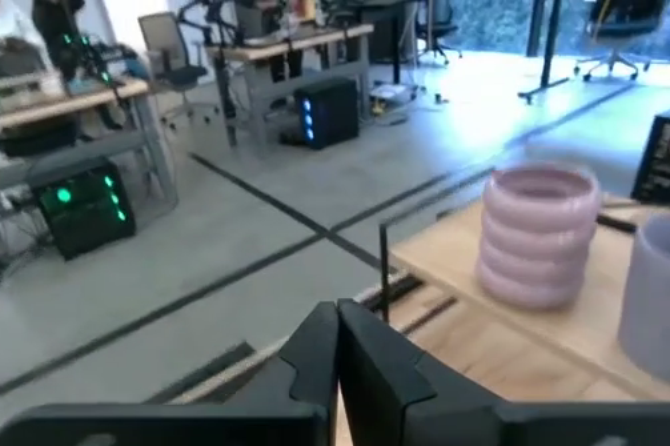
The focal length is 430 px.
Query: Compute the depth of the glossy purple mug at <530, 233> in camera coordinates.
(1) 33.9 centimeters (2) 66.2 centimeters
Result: 1
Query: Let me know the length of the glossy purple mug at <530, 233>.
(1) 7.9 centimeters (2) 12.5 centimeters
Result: 2
